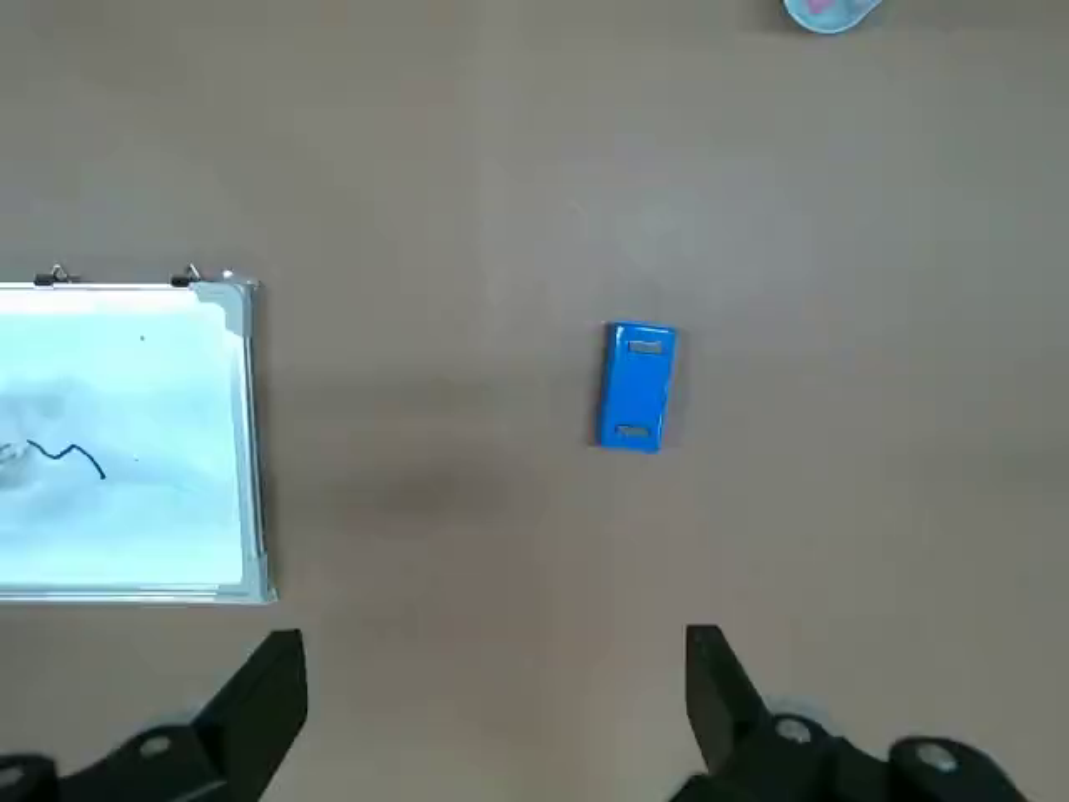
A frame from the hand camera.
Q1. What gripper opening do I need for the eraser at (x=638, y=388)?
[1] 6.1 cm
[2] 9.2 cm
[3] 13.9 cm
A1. [1]

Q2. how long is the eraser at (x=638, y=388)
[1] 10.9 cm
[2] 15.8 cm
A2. [1]

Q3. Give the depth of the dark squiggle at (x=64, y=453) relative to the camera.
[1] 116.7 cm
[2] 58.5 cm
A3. [2]

